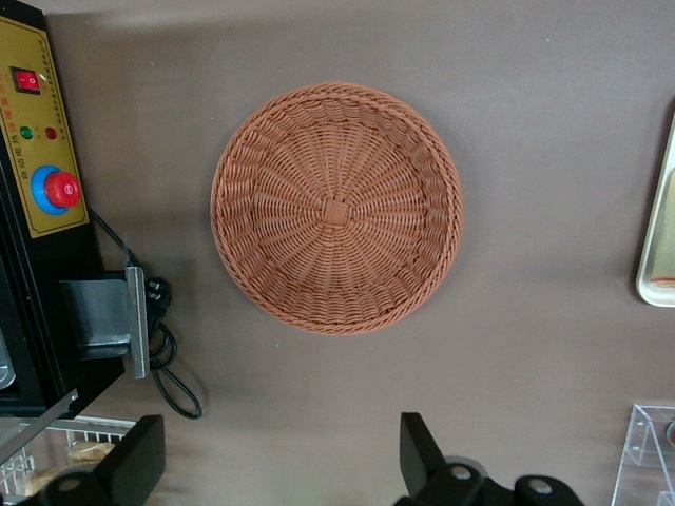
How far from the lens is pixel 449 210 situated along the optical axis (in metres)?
0.455

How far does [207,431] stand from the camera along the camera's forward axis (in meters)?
0.645

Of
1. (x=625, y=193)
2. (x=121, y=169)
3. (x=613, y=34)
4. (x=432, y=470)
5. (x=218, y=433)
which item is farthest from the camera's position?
(x=218, y=433)

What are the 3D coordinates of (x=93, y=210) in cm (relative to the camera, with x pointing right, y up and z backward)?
(-33.8, 6.6, -55.7)

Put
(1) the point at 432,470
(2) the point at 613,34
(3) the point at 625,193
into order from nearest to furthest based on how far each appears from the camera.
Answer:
(1) the point at 432,470, (2) the point at 613,34, (3) the point at 625,193

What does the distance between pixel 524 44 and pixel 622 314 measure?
1.180ft

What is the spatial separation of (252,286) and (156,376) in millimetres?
242

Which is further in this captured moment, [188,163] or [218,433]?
[218,433]

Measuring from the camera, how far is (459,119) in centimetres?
48.1

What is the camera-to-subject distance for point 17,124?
44.0 centimetres

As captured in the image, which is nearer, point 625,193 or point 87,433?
point 625,193

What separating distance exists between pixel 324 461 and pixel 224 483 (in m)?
0.178

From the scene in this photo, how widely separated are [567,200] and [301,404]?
18.07 inches

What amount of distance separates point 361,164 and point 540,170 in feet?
0.706

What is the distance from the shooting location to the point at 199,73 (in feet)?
1.624

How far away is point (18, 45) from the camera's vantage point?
44.7 centimetres

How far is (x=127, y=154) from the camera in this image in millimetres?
532

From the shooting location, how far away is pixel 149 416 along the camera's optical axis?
0.130 metres

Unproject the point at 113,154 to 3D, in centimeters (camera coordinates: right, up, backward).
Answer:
(-29.8, 13.6, -53.4)

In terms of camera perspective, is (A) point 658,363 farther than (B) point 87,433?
No

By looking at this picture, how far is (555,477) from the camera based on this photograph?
607mm

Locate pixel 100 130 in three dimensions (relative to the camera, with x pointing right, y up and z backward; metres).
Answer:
(-0.310, 0.166, -0.526)

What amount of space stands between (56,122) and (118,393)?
0.406 meters
